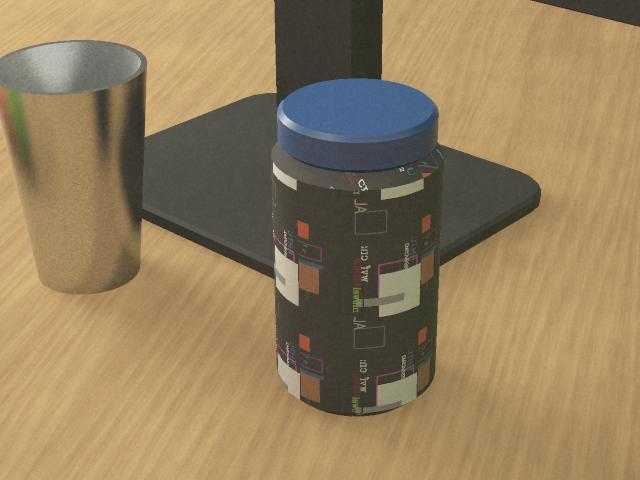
What's the distance to the cup seen at <78, 158> from the camera position?
A) 15.0 inches
B) 23.4 inches
C) 36.4 inches
D) 56.8 inches
B
What's the distance to the point at <400, 396> from the camera position?
A) 10.3 inches
B) 21.2 inches
B
What's the distance to the point at <99, 265> from the camera position?
A) 47.6 inches
B) 24.7 inches
C) 91.6 inches
B
What's the distance to the jar seen at <356, 244> from the camera position?
A) 19.7 inches
B) 41.6 inches
A
What's the distance to the point at <206, 255> from the camera position?
A) 26.3 inches
B) 53.0 inches
A
What's the distance to the point at <107, 124> from the camera position?
A) 38.2 inches
B) 23.3 inches
B
